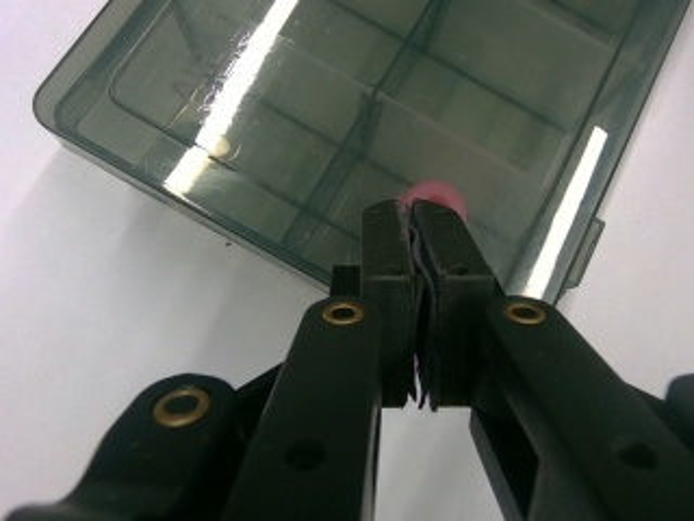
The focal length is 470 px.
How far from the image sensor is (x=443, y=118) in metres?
0.168

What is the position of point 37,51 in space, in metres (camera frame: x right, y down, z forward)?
(-0.106, -0.072, 0.166)

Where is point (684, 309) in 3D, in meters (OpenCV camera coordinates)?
(0.121, 0.018, 0.161)

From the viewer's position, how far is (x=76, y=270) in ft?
0.504

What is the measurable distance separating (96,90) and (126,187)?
0.148 feet

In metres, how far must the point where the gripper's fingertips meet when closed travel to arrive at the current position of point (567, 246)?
0.041

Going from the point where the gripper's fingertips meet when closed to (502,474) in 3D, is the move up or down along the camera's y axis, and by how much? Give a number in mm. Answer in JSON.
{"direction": "down", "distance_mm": 31}

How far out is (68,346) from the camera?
0.490 ft

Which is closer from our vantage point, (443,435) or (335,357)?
(335,357)

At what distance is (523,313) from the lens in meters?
0.077

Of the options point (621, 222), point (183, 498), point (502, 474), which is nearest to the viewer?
point (183, 498)

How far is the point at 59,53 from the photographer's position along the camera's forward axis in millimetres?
167

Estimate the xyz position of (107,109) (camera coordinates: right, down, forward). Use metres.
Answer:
(-0.059, -0.037, 0.119)

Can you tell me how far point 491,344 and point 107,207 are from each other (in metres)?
0.136

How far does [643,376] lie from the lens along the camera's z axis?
15.6cm

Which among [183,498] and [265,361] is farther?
[265,361]

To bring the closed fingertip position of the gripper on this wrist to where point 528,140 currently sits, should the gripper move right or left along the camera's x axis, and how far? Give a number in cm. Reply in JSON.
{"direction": "right", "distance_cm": 5.0}

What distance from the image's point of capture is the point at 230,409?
0.063 metres

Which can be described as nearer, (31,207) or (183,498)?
(183,498)

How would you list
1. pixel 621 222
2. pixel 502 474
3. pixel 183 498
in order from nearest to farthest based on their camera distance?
pixel 183 498 < pixel 502 474 < pixel 621 222

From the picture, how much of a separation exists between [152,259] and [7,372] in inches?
2.09

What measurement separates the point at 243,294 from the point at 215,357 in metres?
0.021

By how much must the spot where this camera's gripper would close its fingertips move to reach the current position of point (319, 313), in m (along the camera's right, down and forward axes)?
(-0.021, 0.007, -0.032)

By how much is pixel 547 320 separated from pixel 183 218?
12.3 cm

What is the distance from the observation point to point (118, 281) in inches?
6.05

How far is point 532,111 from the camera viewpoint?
0.170 m

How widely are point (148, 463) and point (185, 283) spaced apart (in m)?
0.106
